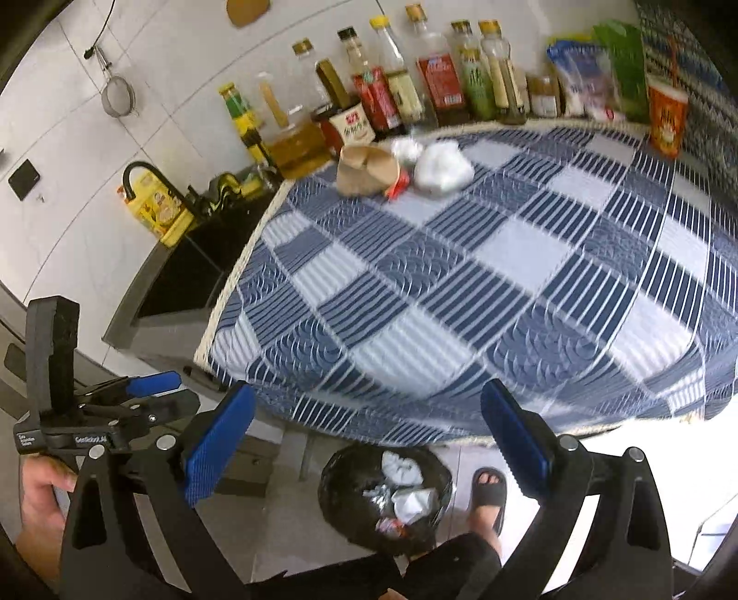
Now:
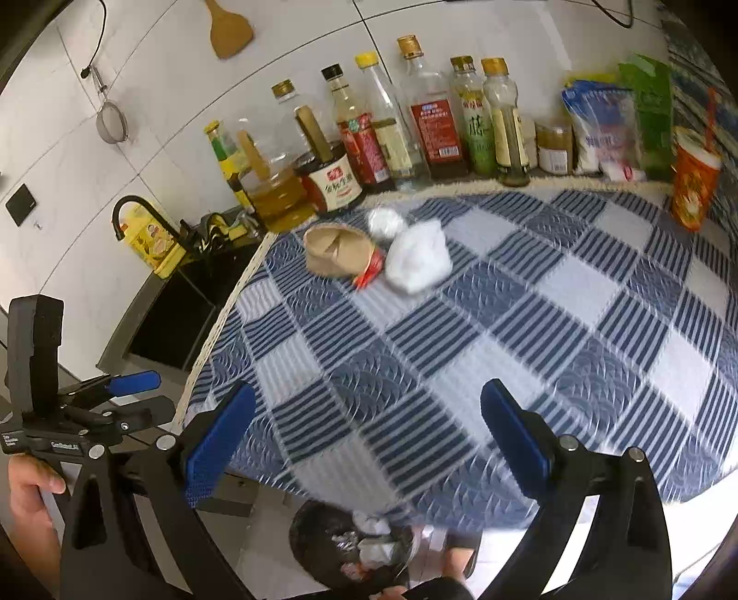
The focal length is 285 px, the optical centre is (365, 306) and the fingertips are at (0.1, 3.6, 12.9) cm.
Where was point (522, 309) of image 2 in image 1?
[539, 200]
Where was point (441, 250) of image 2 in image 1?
[463, 159]
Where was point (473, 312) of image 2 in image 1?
[499, 202]
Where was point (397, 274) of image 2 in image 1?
[428, 178]
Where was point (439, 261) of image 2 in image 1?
[464, 165]
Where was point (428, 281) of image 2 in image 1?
[456, 182]
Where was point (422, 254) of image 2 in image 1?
[449, 158]
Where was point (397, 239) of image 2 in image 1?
[422, 156]
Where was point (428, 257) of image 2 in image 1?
[454, 160]
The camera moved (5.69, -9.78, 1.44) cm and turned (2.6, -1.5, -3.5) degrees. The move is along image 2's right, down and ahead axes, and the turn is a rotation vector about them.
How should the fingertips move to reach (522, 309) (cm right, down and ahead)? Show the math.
Same point in image 1: (539, 200)
Lens distortion: too large to triangulate
Depth: about 24.3 cm
Right of the camera: about 15.1 cm
Down from the camera: about 0.3 cm
Offset = (right, down, depth) - fingertips = (15.1, 0.3, 24.3) - (0.1, 3.6, 12.9) = (15.0, -3.3, 11.4) cm
Is that point where the fingertips would close? no
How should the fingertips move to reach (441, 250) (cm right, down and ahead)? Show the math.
Same point in image 1: (463, 159)
Lens distortion: too large to triangulate
Depth: about 27.9 cm
Right of the camera: about 7.7 cm
Down from the camera: about -5.6 cm
Offset = (right, down, depth) - fingertips = (7.7, -5.6, 27.9) - (0.1, 3.6, 12.9) = (7.6, -9.2, 15.0) cm
Is that point where the fingertips would close? no
